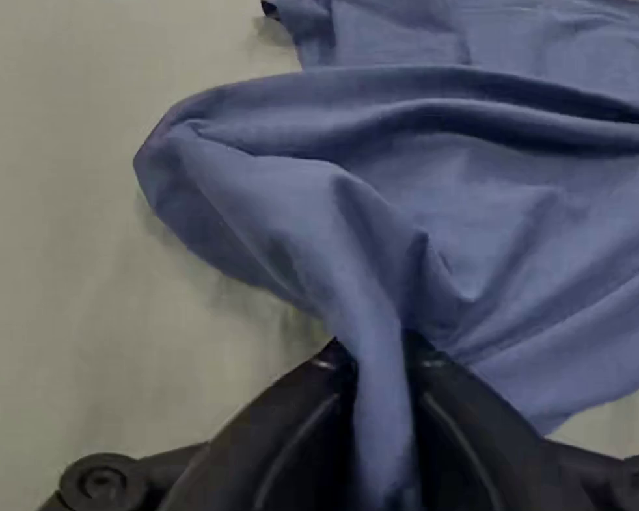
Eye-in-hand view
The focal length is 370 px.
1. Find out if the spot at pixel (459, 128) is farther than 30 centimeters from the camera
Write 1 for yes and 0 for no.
0
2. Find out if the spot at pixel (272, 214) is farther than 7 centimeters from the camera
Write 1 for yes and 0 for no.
1
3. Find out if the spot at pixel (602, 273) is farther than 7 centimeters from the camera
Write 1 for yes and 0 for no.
1
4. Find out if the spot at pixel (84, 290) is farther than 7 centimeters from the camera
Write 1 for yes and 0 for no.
1
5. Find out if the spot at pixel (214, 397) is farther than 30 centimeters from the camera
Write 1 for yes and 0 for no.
0
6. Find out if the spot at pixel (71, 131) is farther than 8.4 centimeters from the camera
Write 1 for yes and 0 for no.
1
